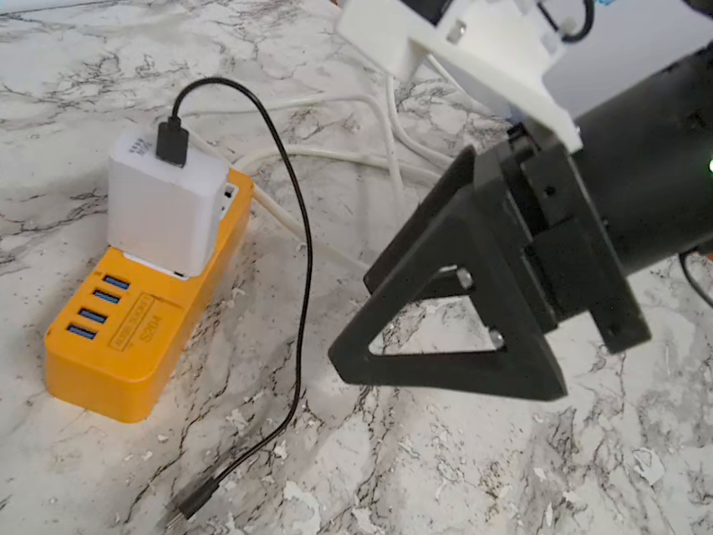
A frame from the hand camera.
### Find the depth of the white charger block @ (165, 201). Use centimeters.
I'd say 25.8 centimeters.

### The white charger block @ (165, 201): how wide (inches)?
2.1 inches, roughly.

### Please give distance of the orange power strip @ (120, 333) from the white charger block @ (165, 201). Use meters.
Roughly 0.059 meters.

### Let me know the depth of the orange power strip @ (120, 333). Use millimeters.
Depth: 252 millimeters.

